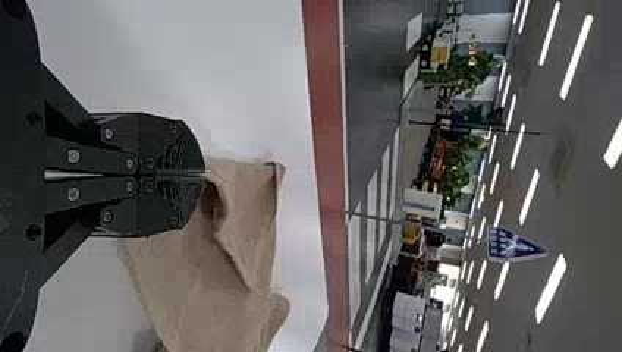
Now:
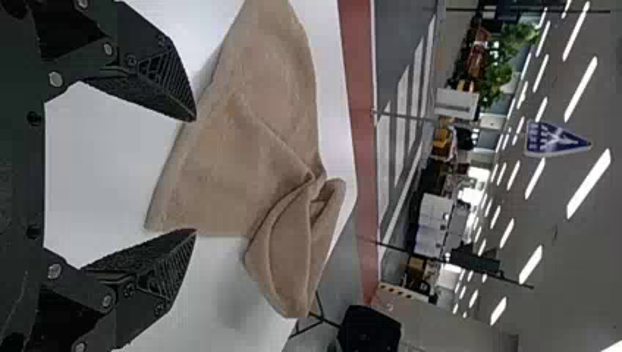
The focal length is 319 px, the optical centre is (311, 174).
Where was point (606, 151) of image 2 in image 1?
[560, 256]
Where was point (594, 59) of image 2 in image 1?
[536, 170]
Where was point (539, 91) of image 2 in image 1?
[495, 193]
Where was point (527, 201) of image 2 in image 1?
[497, 303]
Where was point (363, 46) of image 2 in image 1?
[335, 152]
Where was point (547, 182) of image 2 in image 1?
[514, 283]
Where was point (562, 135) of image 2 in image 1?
[519, 242]
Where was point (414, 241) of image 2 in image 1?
[388, 344]
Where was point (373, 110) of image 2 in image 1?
[344, 209]
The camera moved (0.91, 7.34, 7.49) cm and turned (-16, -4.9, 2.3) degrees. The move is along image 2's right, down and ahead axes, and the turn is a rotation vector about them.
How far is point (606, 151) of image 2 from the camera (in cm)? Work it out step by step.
Same point in image 1: (560, 256)
Lens distortion: small
Corrected for the turn = (560, 256) rotated by (16, 4.9, -2.3) degrees = (600, 157)
Disparity in x = 600 - 606 = -6 px, too small to triangulate
Depth: about 401.3 cm
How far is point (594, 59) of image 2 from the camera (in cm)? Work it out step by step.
Same point in image 1: (536, 170)
Lens distortion: small
Corrected for the turn = (536, 170) rotated by (16, 4.9, -2.3) degrees = (590, 64)
Disparity in y = 64 - 59 = 5 px, too small to triangulate
Depth: about 518.3 cm
